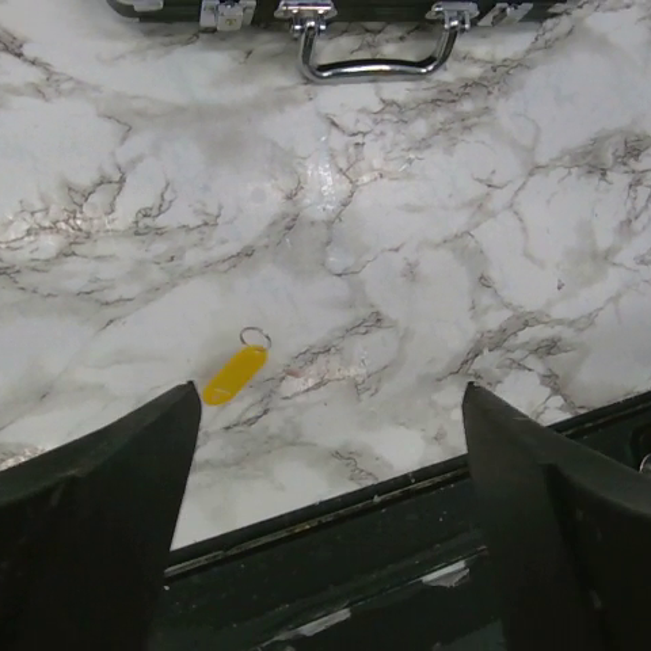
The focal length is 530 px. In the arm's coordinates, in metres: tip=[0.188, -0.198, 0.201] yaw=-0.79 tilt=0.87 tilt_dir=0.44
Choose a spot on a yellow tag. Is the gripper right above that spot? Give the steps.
Yellow tag: at (248, 360)
Going straight down, the gripper lands at: (229, 342)
Error right in the picture: about 0.011 m
Error up in the picture: about -0.011 m
Picture right, in the arm's axes = (cos(yaw), sin(yaw)) = (cos(-0.79), sin(-0.79)) = (0.704, -0.710)
Picture up, in the arm's axes = (-sin(yaw), cos(yaw)) = (0.710, 0.704)
Move = error right * picture right + error up * picture up = 0.011 * (0.704, -0.710) + (-0.011) * (0.710, 0.704) = (0.000, -0.016) m
Goal = tip + move = (0.188, -0.198) + (0.000, -0.016) = (0.188, -0.214) m
Distance to move = sqrt(0.000^2 + (-0.016)^2) = 0.016 m
Lined up (within 0.02 m)? 0.016 < 0.02, so yes
